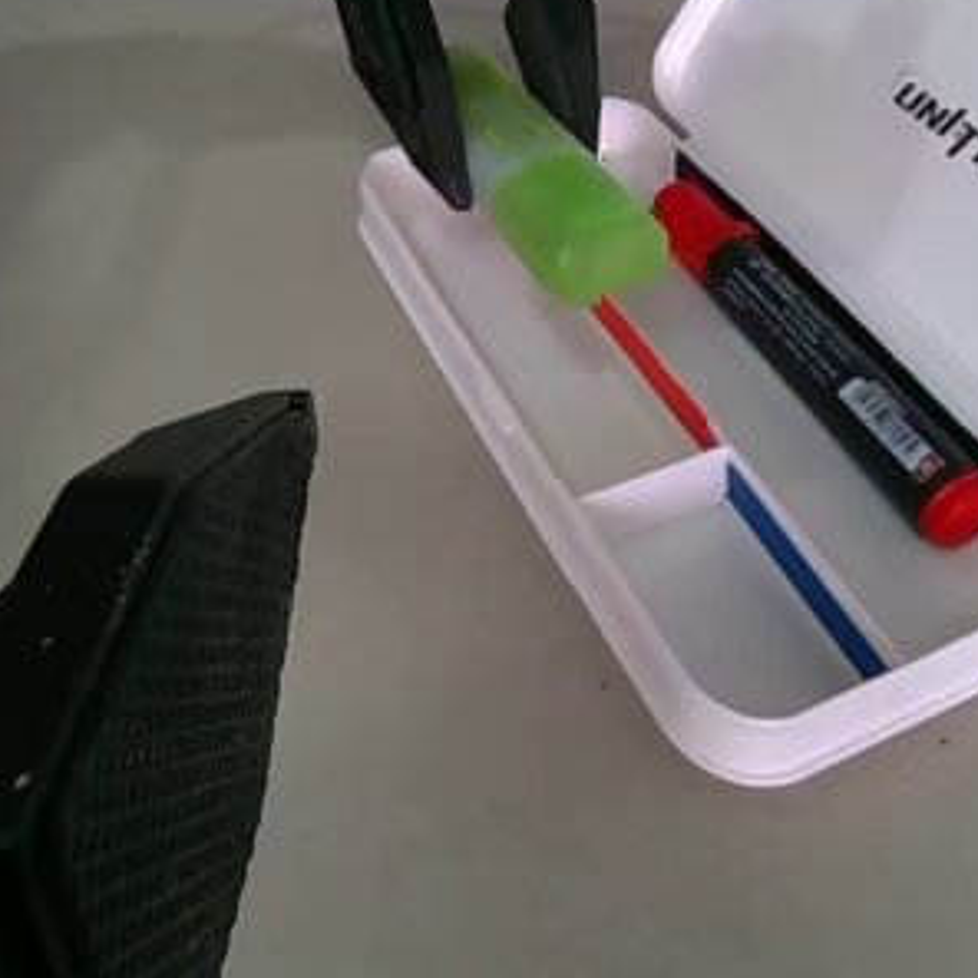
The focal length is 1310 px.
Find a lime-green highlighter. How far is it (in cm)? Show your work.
Pixel: (569, 219)
Edges: (496, 220), (576, 140)
Span in pixels = √((576 - 496)² + (220 - 140)²) = 113 px
Physical span ≈ 2.7 cm
Depth = focal length · physical span / span in pixels = 1310 · 2.7 / 113 = 31.3 cm
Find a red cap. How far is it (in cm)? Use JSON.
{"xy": [702, 229], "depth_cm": 34.3}
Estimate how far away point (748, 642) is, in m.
0.26
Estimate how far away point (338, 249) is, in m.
0.36
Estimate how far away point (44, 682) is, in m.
0.06
